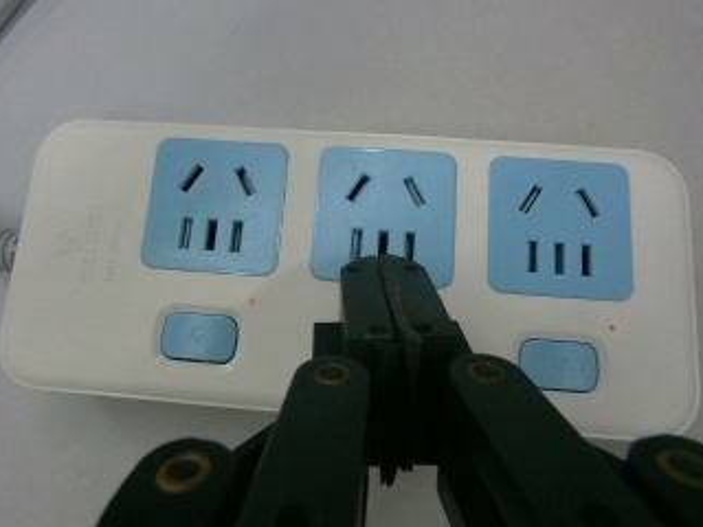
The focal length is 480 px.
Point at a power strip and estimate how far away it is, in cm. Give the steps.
Position in the image: (196, 225)
Edges: (20, 248), (693, 299)
Apparent size = √((693 - 20)² + (299 - 248)²) = 675 px
Actual size ≈ 16.4 cm
Depth = focal length × actual size / apparent size = 480 × 16.4 / 675 = 11.7 cm
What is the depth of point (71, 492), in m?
0.13
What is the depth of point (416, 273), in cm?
9.2
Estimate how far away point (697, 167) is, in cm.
14.5
